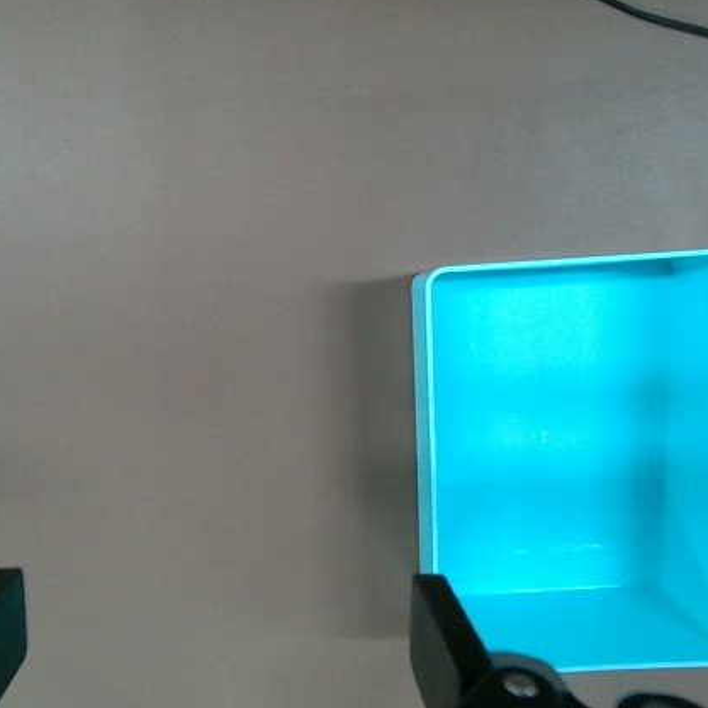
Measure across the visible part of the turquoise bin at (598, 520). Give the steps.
Physical span: about 32.3 cm
Endpoints: (590, 259), (603, 670)
Span in the image = sqrt((603 - 590)^2 + (670 - 259)^2) = 411 px
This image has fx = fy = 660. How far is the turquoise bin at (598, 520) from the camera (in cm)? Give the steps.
Depth = focal length * physical span / span in the image = 660 * 32.3 / 411 = 51.9 cm
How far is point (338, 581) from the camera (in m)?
0.598
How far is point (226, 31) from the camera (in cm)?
52.5
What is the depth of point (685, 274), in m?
0.535
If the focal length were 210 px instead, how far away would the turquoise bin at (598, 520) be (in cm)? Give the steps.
Depth = focal length * physical span / span in the image = 210 * 32.3 / 411 = 16.5 cm
